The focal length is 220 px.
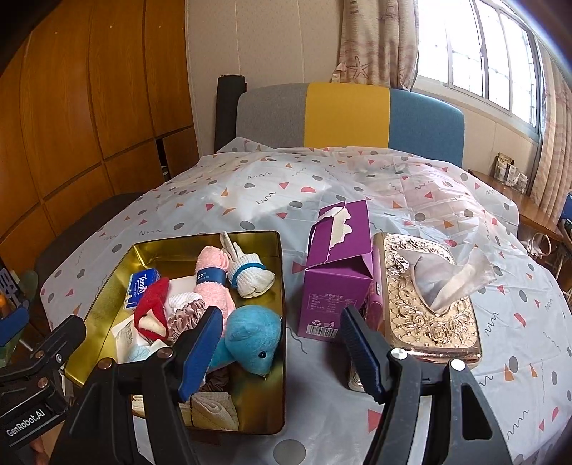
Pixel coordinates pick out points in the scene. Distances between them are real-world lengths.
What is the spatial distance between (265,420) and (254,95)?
124.1cm

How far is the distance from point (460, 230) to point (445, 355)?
40.4 centimetres

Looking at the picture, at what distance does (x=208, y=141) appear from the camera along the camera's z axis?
4.569 feet

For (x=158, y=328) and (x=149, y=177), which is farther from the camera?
(x=149, y=177)

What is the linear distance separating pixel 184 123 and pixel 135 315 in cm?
149.3

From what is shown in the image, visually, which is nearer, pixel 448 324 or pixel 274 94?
pixel 448 324

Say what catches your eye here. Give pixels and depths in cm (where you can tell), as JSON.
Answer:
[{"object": "patterned tablecloth", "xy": [321, 185], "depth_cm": 58.5}, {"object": "purple tissue carton", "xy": [340, 271], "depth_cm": 17.9}, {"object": "blue plush toy", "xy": [254, 339], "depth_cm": 18.9}, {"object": "white sock", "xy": [250, 278], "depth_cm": 27.8}, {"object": "gold metal tray", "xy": [117, 264]}, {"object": "pink rolled towel", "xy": [211, 282], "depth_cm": 26.1}]

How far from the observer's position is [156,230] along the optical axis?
0.473m

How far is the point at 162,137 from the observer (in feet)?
3.594

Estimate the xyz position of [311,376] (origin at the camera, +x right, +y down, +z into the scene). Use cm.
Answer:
(3.4, 14.1, 21.4)

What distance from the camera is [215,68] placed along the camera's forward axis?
3.373 feet

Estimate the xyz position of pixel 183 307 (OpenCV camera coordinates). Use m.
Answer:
(-0.098, 0.058, 0.202)

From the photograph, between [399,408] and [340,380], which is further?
[340,380]

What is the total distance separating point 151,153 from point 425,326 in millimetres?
1421

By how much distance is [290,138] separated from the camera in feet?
3.065

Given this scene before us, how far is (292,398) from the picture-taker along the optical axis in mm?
195

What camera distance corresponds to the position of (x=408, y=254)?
0.693ft

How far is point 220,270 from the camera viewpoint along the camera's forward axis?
0.933 ft
